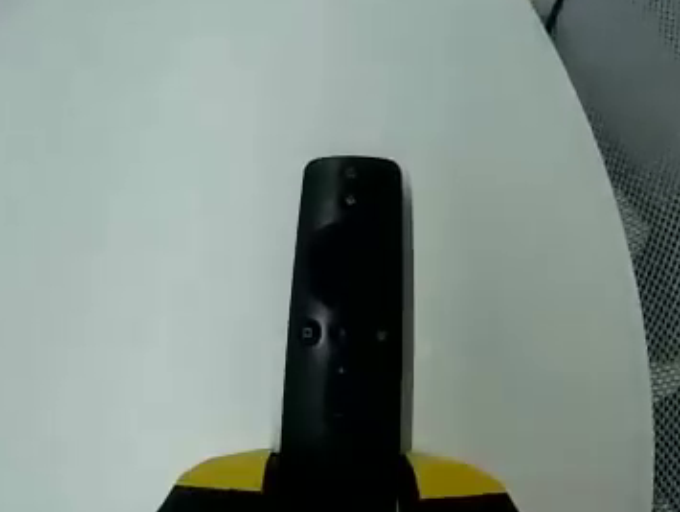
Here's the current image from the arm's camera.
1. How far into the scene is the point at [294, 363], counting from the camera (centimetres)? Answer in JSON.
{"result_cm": 11.8}
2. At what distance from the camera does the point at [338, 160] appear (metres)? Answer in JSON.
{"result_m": 0.140}
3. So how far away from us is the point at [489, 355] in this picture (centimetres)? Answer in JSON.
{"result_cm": 13.5}
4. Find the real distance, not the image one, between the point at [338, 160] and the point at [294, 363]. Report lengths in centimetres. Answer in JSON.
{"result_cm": 7.1}
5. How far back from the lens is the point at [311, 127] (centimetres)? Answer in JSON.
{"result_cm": 17.1}
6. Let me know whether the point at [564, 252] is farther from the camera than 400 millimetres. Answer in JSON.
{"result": false}
